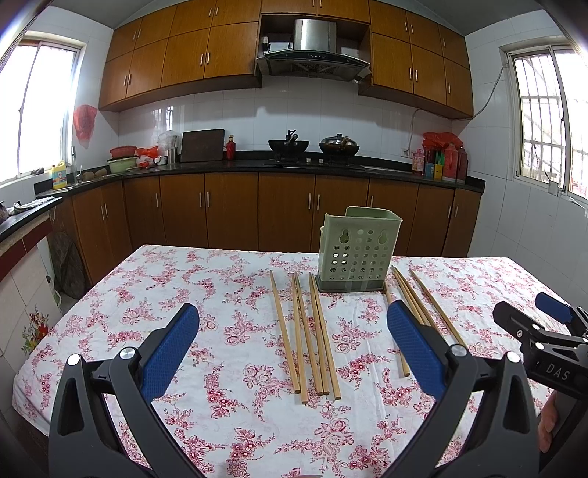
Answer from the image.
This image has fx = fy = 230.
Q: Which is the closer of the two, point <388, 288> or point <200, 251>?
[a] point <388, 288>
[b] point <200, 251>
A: [a]
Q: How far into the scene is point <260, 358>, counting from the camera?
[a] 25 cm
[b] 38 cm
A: [a]
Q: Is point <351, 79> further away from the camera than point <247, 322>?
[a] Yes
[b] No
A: [a]
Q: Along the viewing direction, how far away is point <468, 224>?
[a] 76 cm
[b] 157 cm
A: [b]
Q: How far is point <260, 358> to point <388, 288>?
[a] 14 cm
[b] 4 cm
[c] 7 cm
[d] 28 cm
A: [d]
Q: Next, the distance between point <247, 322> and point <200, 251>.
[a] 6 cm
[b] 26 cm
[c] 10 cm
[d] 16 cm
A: [b]
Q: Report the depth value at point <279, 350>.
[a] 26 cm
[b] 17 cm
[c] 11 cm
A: [a]
